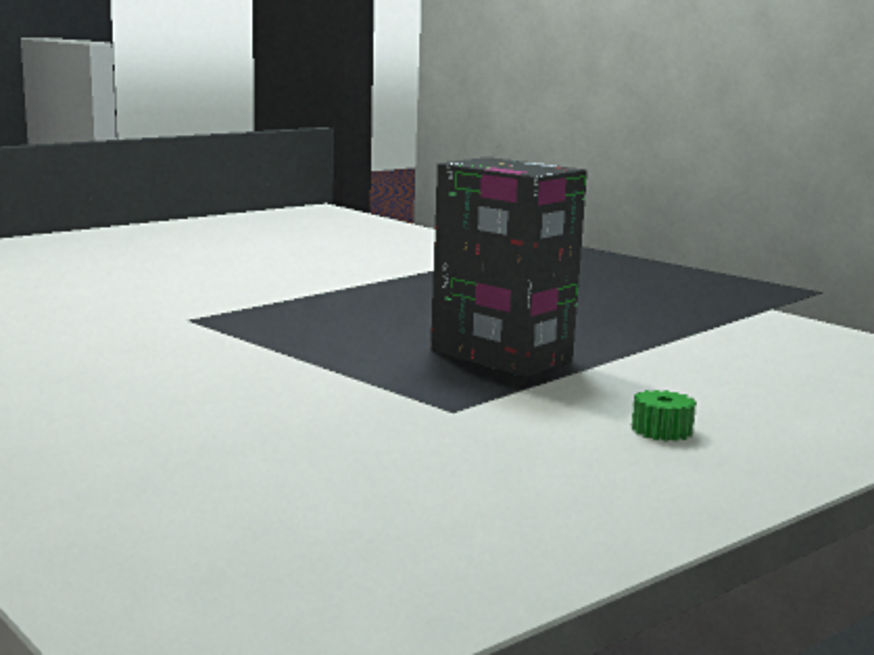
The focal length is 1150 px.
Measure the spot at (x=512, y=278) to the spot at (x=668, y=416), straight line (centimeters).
17.7
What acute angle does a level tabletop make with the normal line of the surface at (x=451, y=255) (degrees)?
0
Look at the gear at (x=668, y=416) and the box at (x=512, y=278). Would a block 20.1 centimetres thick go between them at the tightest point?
No
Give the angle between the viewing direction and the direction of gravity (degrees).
75
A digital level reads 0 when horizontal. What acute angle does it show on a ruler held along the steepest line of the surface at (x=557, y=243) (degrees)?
90
